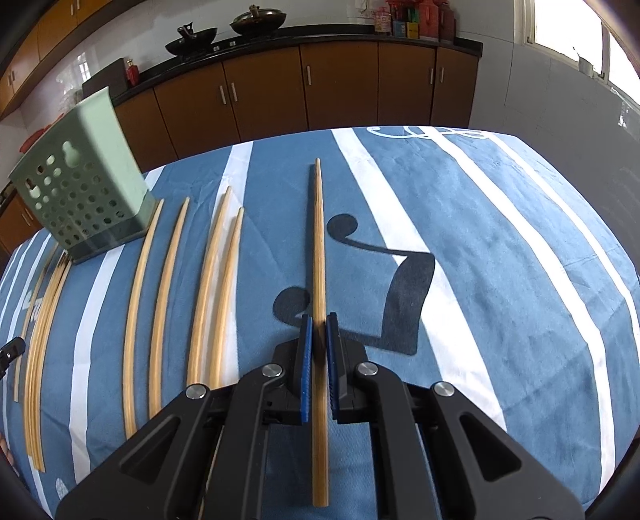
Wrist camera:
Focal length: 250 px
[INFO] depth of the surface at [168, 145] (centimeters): 103.4
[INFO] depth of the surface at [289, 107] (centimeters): 108.0
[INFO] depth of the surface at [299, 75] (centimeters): 95.3
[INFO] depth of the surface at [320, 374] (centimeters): 10.8
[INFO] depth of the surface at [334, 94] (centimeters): 106.8
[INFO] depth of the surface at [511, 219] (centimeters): 17.1
